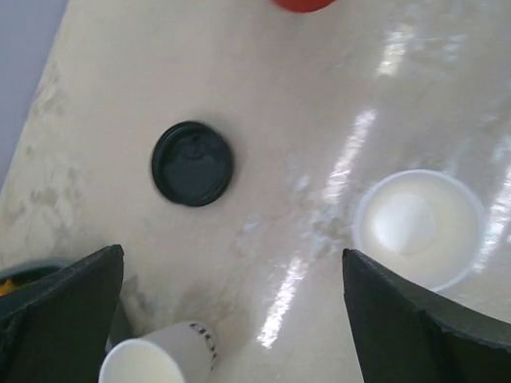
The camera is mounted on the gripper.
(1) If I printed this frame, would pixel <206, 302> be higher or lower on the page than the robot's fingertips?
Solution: Lower.
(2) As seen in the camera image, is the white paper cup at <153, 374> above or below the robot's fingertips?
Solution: Below.
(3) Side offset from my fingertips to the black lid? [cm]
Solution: Left by 5.6 cm.
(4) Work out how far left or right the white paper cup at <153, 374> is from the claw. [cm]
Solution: Left by 8.1 cm.
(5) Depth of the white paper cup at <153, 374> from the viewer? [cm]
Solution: 34.2 cm.
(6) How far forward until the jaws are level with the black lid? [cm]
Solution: 23.1 cm.
